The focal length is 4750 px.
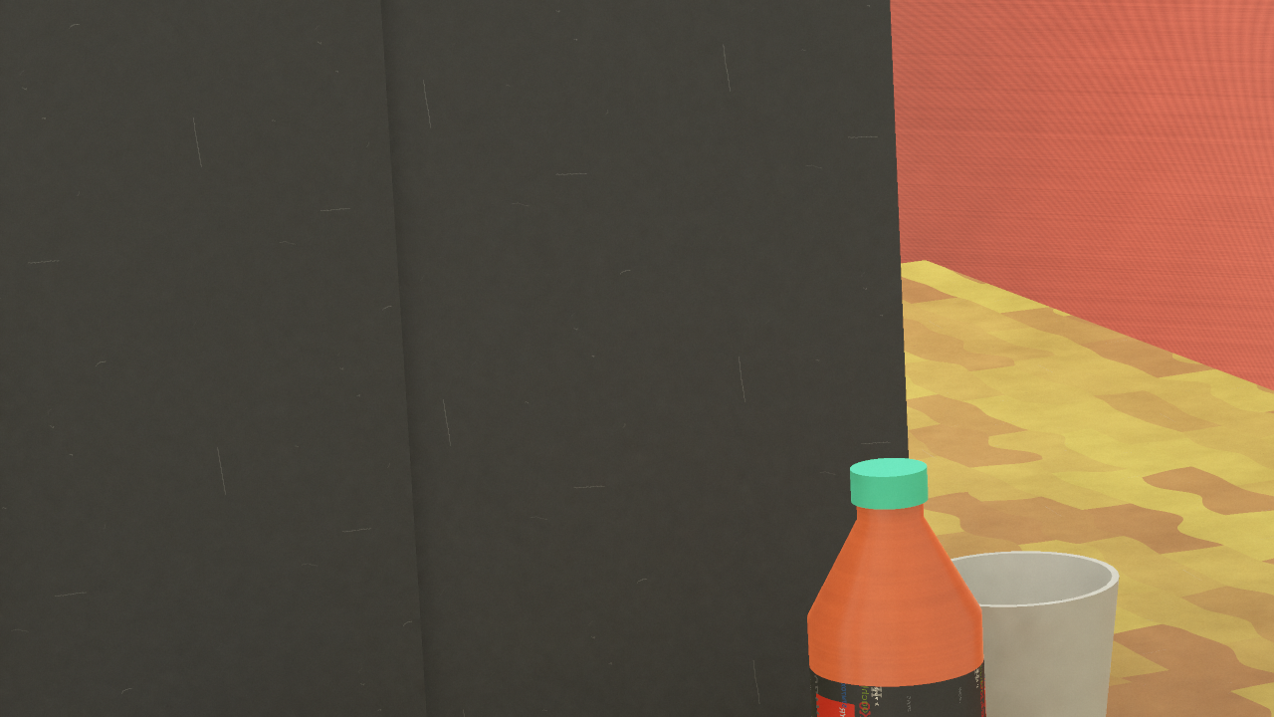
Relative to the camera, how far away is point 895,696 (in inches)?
72.10

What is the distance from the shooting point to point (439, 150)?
74.80 inches

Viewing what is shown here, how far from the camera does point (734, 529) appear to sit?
6.503 feet

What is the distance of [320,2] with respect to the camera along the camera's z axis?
1.857m

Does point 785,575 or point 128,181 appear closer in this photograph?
point 128,181

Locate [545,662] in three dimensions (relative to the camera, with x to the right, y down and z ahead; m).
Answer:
(-0.038, 0.125, 1.959)

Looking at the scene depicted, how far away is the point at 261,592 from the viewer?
188.1 centimetres

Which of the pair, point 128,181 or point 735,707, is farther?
point 735,707

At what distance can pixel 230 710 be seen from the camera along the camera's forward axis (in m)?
1.881

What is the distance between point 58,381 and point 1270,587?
77.9cm

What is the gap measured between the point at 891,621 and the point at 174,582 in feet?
0.919

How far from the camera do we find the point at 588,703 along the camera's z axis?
1.970 metres

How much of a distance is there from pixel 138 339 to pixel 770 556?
30.9 centimetres

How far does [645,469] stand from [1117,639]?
1.348 feet

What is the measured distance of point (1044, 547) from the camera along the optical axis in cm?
246.4

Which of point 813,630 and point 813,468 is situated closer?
point 813,630

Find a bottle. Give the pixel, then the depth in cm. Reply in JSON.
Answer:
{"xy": [895, 610], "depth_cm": 182.9}

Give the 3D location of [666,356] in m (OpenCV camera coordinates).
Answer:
(0.012, -0.001, 1.955)
